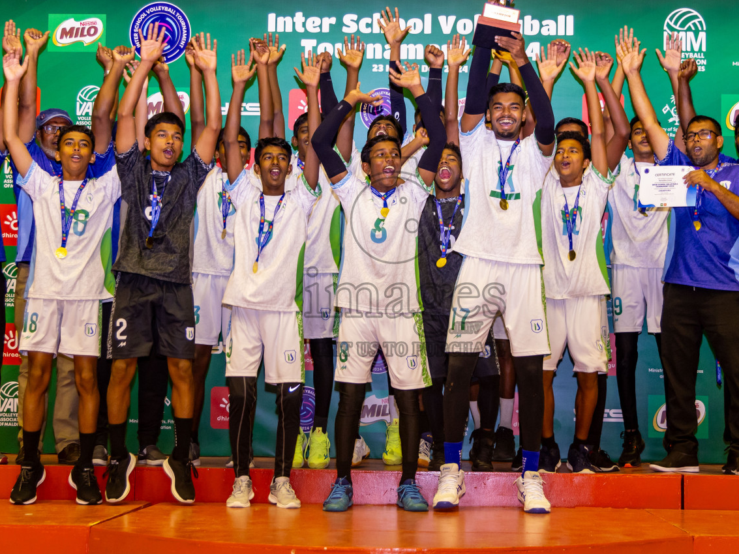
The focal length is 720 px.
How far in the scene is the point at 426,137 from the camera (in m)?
4.67

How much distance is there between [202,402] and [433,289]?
1706 mm

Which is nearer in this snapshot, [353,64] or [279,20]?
[353,64]

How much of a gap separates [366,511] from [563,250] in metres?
1.91

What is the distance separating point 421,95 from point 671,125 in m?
2.38

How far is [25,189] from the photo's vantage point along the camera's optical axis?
4.21 meters

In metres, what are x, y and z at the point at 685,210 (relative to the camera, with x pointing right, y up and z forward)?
(1.98, 0.41, 4.43)

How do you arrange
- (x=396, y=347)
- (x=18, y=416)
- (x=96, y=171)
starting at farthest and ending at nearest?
(x=18, y=416), (x=96, y=171), (x=396, y=347)

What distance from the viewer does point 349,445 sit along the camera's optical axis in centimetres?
384

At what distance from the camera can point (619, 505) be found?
414 cm

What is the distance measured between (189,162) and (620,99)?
270cm

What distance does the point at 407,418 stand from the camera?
149 inches

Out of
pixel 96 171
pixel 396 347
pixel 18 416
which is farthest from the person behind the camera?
pixel 18 416

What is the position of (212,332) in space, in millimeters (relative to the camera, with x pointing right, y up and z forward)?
(-1001, -351, 4696)

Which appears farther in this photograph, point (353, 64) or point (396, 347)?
point (353, 64)

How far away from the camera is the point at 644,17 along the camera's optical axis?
528 centimetres

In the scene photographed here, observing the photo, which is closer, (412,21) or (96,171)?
(96,171)

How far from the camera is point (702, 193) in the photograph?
439 cm

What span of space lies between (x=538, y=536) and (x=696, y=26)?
4.01 meters

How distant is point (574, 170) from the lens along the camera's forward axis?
4333mm

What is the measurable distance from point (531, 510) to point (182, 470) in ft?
6.32

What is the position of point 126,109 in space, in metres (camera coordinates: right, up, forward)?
(-1.40, 0.97, 4.22)

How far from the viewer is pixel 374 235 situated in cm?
387
